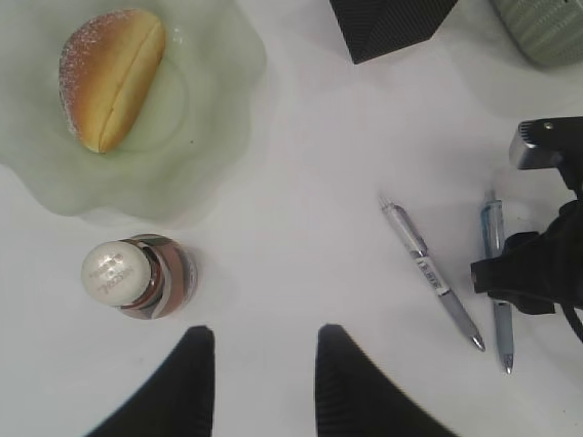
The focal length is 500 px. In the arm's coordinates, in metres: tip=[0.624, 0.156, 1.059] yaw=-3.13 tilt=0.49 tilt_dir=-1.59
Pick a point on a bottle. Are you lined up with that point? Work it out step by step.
Bottle: pixel (144, 274)
Spot straight below the gripper: (253, 310)
Gap right in the image ≈ -0.057 m
Gap up in the image ≈ 0.025 m
Image right, in the arm's axes = (cos(yaw), sin(yaw)) = (cos(-3.13), sin(-3.13)) = (-1.000, -0.012)
Image up, in the arm's axes = (-sin(yaw), cos(yaw)) = (0.012, -1.000)
Move = gap right * image right + gap up * image up = -0.057 * (-1.000, -0.012) + 0.025 * (0.012, -1.000) = (0.057, -0.024) m
Target = tip + move = (0.624, 0.156) + (0.057, -0.024) = (0.681, 0.132) m
Length of the move = sqrt(0.057^2 + (-0.024)^2) = 0.062 m
Lined up (within 0.02 m)? 0.062 >= 0.02, so no
